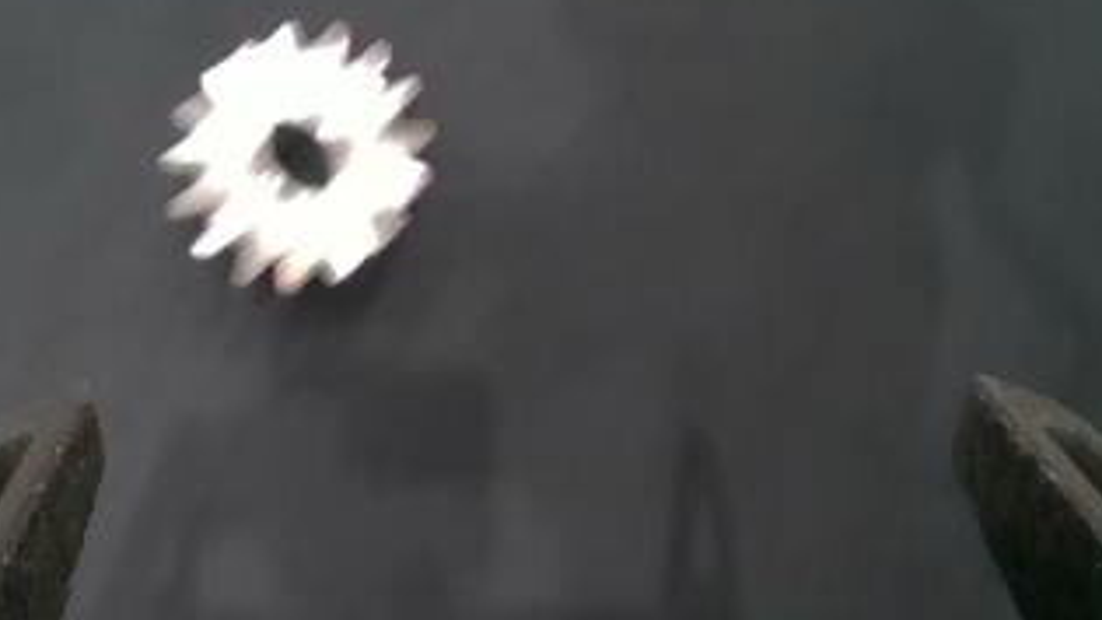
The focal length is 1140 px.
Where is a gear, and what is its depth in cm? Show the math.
Location: (299, 152)
Opposite edges: (203, 231), (396, 81)
Span in the image = √((396 - 203)² + (231 - 81)²) = 244 px
Physical span ≈ 4.3 cm
Depth = focal length × physical span / span in the image = 1140 × 4.3 / 244 = 20.1 cm
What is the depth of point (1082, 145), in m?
0.23
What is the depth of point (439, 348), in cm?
22.2
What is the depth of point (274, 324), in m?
0.22
